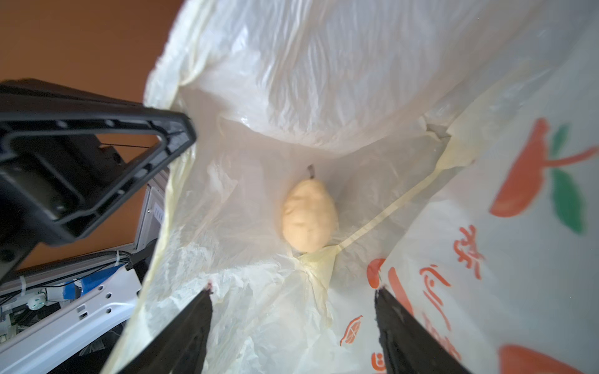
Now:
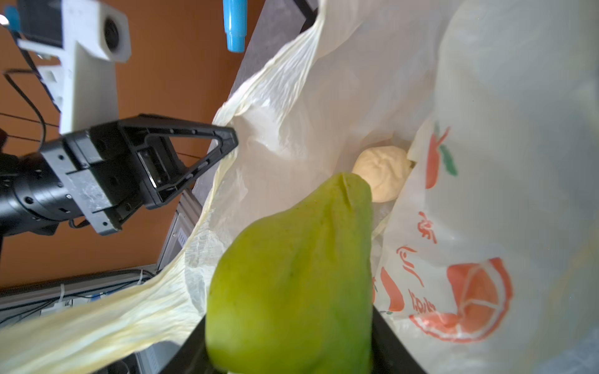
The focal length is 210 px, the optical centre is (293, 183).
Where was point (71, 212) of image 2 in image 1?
moved
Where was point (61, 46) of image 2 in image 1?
out of view
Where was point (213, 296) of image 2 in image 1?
moved
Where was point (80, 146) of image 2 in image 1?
moved
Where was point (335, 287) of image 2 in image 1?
moved
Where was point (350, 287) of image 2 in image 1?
moved
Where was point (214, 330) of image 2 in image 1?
moved
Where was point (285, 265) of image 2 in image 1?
moved
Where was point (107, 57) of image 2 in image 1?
moved
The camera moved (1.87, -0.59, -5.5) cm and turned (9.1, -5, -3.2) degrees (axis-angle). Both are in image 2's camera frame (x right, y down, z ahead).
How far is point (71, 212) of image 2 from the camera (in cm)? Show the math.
In image 1: it moved, so can't triangulate
Depth by eye ≈ 16.9 cm
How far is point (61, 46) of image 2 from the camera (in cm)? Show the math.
In image 1: out of view, so can't triangulate
Depth by eye ≈ 14.0 cm
